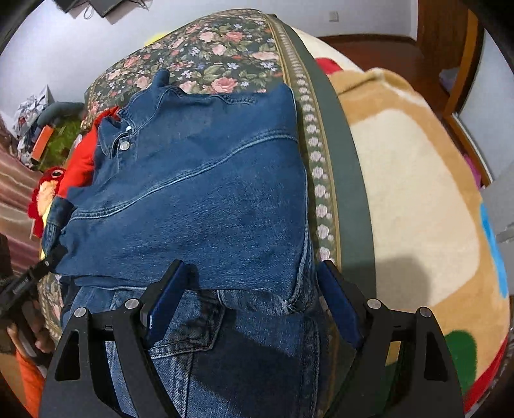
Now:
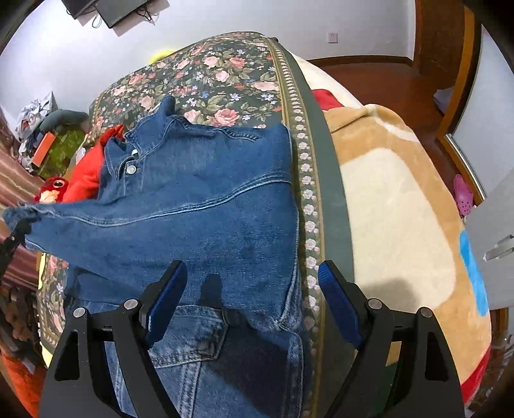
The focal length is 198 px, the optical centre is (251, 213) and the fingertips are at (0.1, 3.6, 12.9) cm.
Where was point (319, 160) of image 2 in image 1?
[326, 122]
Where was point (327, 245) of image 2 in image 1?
[340, 210]
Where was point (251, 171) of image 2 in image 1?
[251, 130]
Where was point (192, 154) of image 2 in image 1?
[188, 122]
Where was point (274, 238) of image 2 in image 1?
[279, 198]
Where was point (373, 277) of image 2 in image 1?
[393, 249]
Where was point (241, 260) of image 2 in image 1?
[240, 228]
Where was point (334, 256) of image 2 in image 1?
[349, 222]
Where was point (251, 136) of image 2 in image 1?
[250, 100]
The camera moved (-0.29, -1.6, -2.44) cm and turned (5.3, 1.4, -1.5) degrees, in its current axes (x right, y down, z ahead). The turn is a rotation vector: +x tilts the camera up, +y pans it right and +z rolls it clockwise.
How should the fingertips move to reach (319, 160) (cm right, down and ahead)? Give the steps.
In image 1: (326, 122)
Lens distortion: too large to triangulate
Depth by eye: about 21.7 cm
Right of the camera: about 8.0 cm
Down from the camera: about -6.2 cm
From the fingertips = (right, down, depth) - fingertips = (8.0, -6.2, 21.7) - (0.1, 3.6, 12.9) = (7.9, -9.8, 8.8) cm
If I closed now, would that point be between the fingertips? no
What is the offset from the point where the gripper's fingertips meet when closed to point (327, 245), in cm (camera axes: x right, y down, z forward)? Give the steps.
In image 1: (340, 210)
Lens distortion: too large to triangulate
Depth by eye: about 17.3 cm
Right of the camera: about 7.1 cm
Down from the camera: about 3.0 cm
From the fingertips = (right, down, depth) - fingertips = (7.1, 3.0, 17.3) - (0.1, 3.6, 12.9) = (7.0, -0.6, 4.4) cm
If I closed now, would that point be between the fingertips? no
